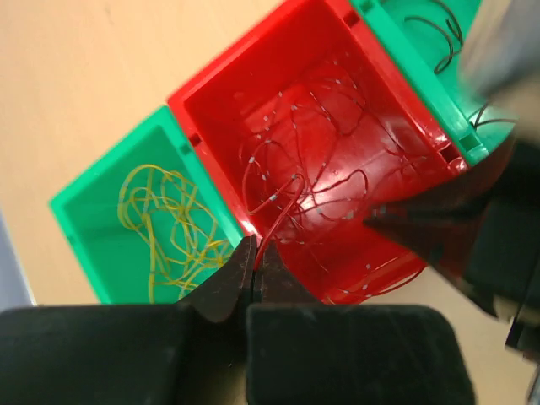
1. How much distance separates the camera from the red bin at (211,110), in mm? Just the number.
224
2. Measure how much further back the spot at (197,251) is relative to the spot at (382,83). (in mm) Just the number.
107
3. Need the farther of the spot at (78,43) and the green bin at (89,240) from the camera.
spot at (78,43)
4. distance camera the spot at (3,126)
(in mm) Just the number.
352
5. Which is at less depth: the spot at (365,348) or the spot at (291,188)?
spot at (365,348)
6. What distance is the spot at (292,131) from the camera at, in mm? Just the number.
256
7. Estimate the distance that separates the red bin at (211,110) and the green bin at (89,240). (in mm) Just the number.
131
